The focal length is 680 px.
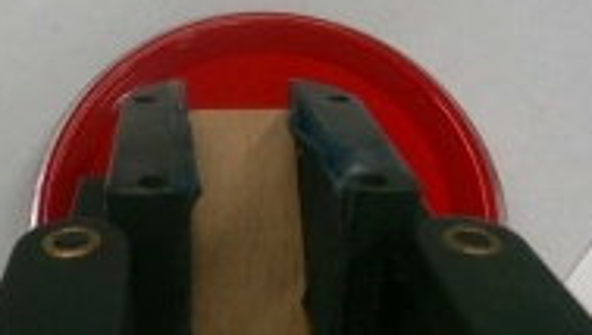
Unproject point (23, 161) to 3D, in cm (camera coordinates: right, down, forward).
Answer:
(-5.3, -0.1, 12.7)

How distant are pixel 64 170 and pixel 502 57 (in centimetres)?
9.1

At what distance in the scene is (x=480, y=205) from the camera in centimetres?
11.7

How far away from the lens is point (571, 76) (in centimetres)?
14.6

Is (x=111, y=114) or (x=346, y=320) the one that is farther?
(x=111, y=114)

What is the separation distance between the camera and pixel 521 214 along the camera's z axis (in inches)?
5.24

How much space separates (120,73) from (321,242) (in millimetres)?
53

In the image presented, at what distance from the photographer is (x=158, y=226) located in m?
0.08

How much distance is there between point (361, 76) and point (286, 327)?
5.3 centimetres

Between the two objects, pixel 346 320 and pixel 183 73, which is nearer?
pixel 346 320

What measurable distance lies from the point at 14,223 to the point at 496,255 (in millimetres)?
87

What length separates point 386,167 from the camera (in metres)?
0.08

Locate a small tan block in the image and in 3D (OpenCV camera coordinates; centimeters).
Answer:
(249, 236), at (-0.7, 0.9, 9.3)

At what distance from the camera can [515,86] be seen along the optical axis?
14.4 centimetres

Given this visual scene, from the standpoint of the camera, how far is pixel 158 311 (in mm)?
80

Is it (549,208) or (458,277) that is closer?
(458,277)

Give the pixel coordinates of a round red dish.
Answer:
(458, 142)

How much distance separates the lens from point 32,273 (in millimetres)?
66

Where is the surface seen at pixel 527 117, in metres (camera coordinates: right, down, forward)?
(0.045, -0.010, 0.141)
